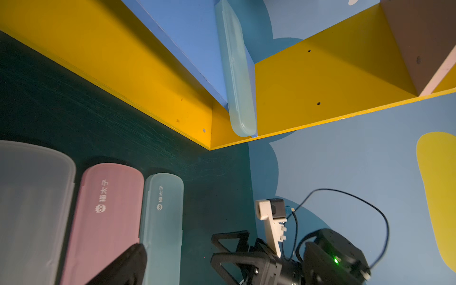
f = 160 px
**If the camera wanted to lean toward the counter pink case near (x=105, y=230), which way would it lean, left or right?**
left

**If this photo were printed as a transparency, would the outer frosted case near (x=37, y=170) appear on the right or left when viewed face-down?**
right

